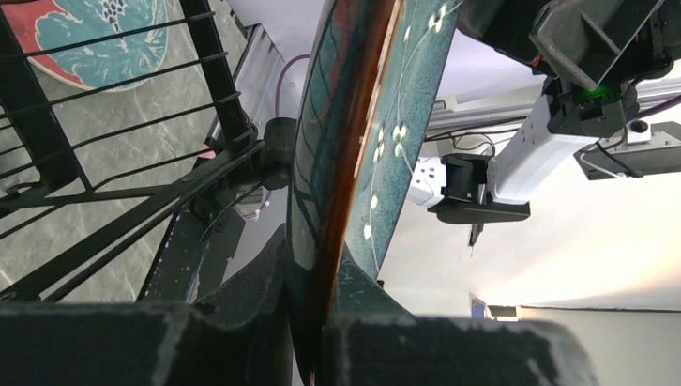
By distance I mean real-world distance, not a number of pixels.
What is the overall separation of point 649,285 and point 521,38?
2.274 metres

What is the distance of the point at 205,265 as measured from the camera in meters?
0.544

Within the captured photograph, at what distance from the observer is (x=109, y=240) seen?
15.5 cm

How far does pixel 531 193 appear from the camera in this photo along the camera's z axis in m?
0.539

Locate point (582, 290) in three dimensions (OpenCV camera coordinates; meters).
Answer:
(1.259, 0.507, 2.124)

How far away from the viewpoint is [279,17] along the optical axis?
0.715 m

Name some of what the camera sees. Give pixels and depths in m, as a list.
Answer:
- red floral plate (75,7): 0.392 m

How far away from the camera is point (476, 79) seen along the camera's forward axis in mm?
794

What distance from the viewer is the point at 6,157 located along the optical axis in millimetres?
334

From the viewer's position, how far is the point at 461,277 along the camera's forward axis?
2.132 m

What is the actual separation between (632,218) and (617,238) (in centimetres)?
15.5

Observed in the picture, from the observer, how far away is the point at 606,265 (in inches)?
73.06

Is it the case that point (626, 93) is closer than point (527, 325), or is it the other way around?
point (527, 325)

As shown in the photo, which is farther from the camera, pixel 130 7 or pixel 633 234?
pixel 633 234

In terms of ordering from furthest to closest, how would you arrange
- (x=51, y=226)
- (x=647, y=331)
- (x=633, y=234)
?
(x=647, y=331), (x=633, y=234), (x=51, y=226)

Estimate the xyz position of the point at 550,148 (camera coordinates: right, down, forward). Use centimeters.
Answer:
(22.5, -4.7, 43.8)

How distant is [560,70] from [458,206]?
0.343 m

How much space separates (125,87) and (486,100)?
0.674 metres
